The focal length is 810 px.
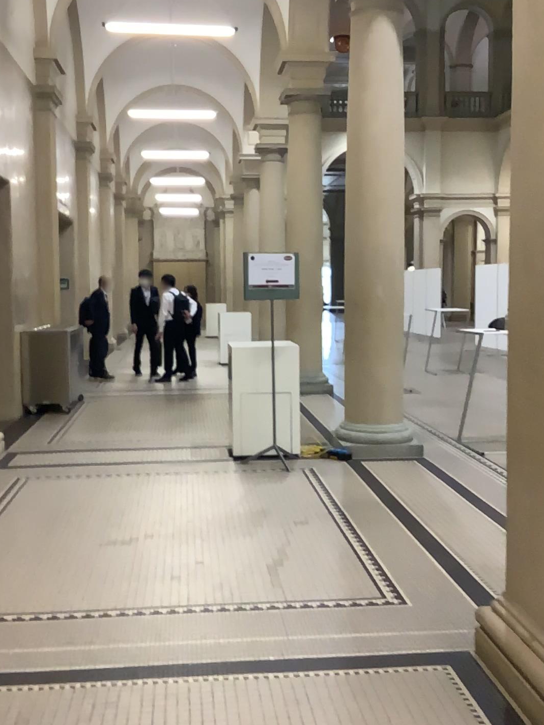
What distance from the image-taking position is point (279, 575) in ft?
14.0

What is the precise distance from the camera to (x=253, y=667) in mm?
3339

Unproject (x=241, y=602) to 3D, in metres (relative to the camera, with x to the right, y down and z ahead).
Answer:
(-0.15, 1.15, 3.97)

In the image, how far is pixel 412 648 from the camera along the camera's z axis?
3520mm

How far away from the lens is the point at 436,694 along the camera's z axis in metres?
3.14

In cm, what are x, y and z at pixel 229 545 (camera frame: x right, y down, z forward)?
(-24, 104, 467)

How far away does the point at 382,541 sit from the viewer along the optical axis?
472 cm

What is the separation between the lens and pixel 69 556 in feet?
14.7

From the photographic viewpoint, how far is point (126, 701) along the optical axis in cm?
306

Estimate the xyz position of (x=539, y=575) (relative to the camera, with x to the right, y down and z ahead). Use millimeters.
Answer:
(939, 749, 2935)

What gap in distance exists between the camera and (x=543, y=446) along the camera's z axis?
2.92 m

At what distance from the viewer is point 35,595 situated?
4.02m
